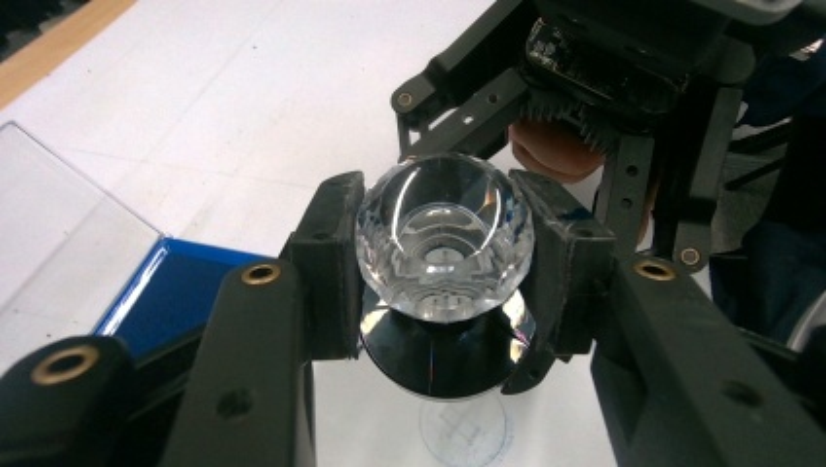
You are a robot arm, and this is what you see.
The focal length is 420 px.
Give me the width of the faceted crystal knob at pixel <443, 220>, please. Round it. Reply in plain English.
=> The width of the faceted crystal knob at pixel <443, 220> is 4 cm.
